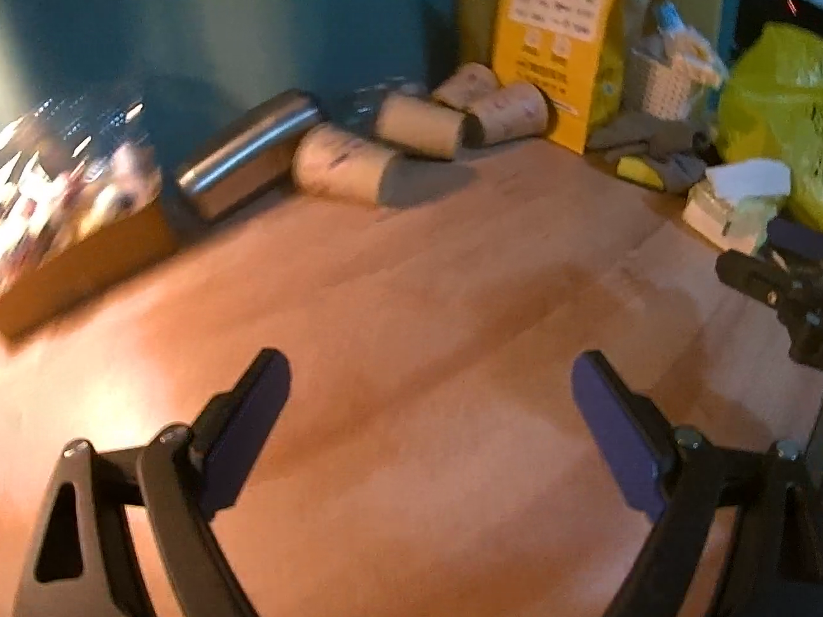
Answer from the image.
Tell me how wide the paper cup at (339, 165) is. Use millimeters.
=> 61 millimeters.
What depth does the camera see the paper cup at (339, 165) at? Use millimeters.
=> 342 millimeters.
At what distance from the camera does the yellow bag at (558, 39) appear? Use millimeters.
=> 371 millimeters.
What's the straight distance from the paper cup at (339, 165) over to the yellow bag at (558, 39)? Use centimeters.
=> 27.8 centimeters.
